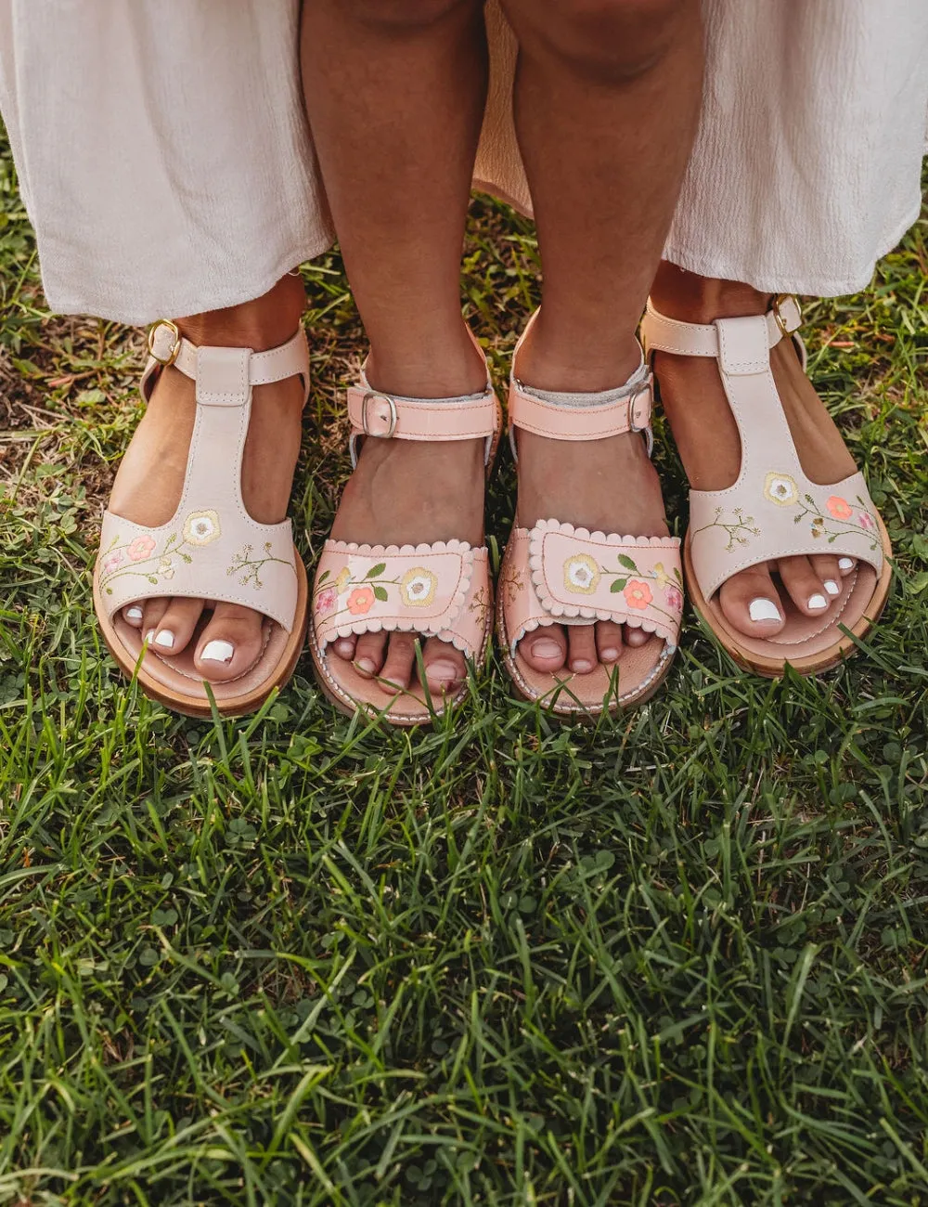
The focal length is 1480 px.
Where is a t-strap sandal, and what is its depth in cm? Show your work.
Pixel: (209, 538)
Endpoints: (195, 715), (224, 349)
Size in pixels = √((224 - 195)² + (715 - 349)²) = 367 px
Actual size ≈ 17.0 cm
Depth = focal length · actual size / size in pixels = 1480 · 17.0 / 367 = 68.6 cm
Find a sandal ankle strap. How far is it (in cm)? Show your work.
Pixel: (712, 332)
Endpoints: (642, 339), (802, 320)
Size in pixels = √((802 - 642)² + (339 - 320)²) = 161 px
Actual size ≈ 7.7 cm
Depth = focal length · actual size / size in pixels = 1480 · 7.7 / 161 = 70.8 cm
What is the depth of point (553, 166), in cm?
61.4
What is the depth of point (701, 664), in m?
0.684
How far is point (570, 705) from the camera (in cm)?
66.8
